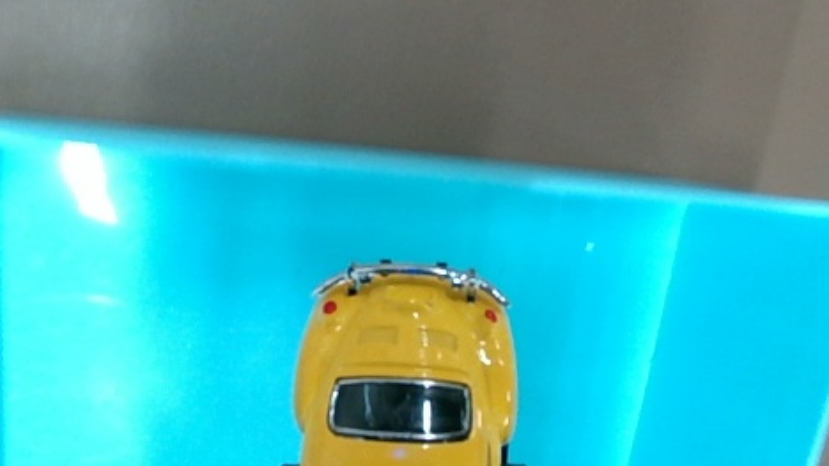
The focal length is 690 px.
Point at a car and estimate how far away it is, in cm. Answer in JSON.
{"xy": [406, 387], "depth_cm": 12.9}
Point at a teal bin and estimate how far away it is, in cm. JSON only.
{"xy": [91, 289], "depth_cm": 26.1}
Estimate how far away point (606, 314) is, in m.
0.339
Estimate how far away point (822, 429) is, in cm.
26.7
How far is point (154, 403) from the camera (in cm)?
28.1
